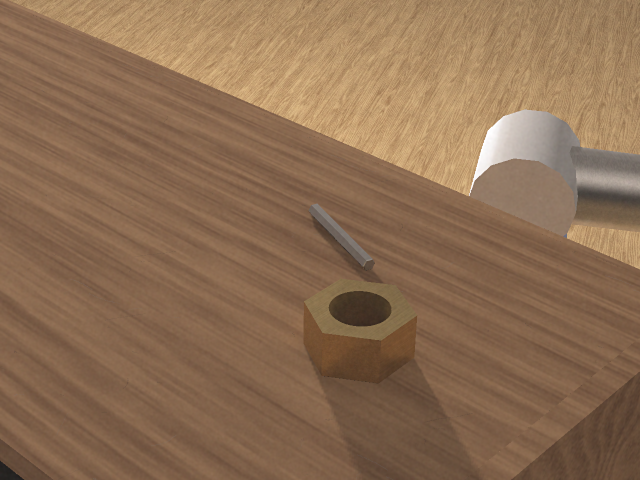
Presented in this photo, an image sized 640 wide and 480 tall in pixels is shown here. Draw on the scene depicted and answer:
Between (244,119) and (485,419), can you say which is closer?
(485,419)

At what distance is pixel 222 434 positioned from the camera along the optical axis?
37.5 cm

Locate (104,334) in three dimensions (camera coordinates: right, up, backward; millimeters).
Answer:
(-72, -32, -418)

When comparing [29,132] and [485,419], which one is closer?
[485,419]

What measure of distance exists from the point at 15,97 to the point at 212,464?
27.2 cm

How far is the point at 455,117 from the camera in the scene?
356.6 centimetres

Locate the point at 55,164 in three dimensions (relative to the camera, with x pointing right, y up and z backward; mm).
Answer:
(-110, 31, -521)

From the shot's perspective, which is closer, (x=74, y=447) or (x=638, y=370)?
(x=74, y=447)

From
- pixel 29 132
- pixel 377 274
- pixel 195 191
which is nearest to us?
pixel 377 274

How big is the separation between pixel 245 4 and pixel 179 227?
3917mm

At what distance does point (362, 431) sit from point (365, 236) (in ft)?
0.375

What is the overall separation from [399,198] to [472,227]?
0.114 ft

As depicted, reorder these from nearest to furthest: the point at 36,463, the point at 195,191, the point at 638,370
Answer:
the point at 36,463
the point at 638,370
the point at 195,191

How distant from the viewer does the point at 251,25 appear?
4.142 m

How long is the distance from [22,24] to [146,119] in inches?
5.34

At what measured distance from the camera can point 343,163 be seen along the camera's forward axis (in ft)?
1.726

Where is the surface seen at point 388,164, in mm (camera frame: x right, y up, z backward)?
(29, 32, -526)

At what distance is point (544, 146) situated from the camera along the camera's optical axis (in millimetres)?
892

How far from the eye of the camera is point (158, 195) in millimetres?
500

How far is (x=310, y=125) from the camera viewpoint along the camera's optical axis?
350.5cm

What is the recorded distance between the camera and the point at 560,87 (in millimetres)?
3756

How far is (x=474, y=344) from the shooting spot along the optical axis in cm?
41.7

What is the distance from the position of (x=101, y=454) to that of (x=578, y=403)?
0.147m
